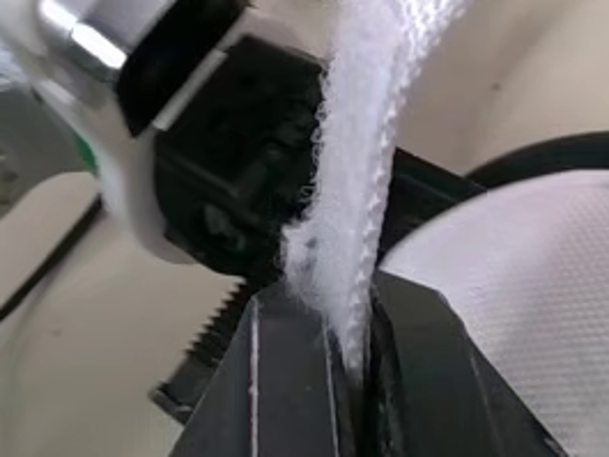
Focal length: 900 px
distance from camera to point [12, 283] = 36 centimeters.
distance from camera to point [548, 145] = 21 centimeters.
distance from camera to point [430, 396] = 7 centimeters.
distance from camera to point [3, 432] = 31 centimeters.
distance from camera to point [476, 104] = 26 centimeters.
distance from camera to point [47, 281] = 35 centimeters.
